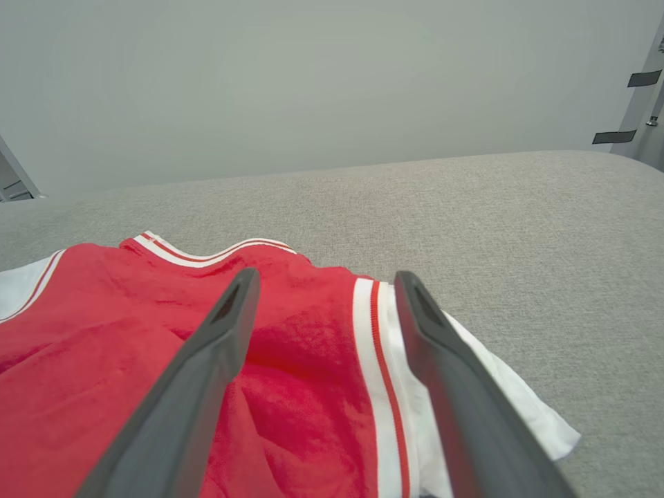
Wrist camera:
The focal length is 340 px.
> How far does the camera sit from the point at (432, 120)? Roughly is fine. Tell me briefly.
576 millimetres from the camera.
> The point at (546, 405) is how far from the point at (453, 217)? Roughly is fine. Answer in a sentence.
I'd say 167 millimetres.
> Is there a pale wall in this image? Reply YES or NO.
YES
